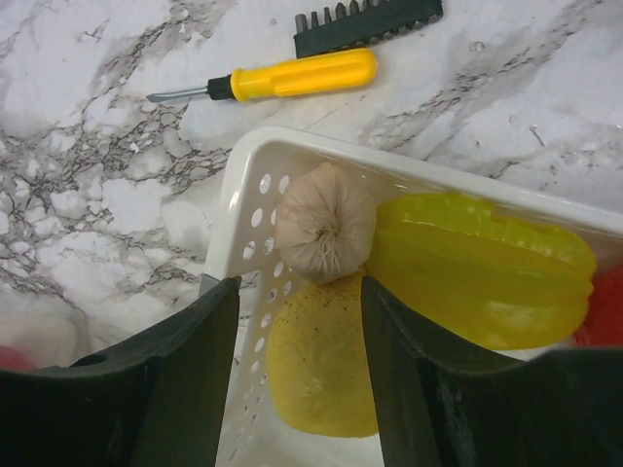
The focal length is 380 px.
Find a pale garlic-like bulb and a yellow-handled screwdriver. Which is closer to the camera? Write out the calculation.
Pale garlic-like bulb: at (325, 219), depth ~ 15.2 cm
Yellow-handled screwdriver: at (348, 68), depth ~ 19.4 cm
Depths: 15.2 < 19.4
Closer: pale garlic-like bulb
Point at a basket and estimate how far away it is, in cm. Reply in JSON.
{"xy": [274, 155], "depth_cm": 14.7}
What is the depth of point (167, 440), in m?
0.074
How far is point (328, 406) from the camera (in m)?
0.158
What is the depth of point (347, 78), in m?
0.195
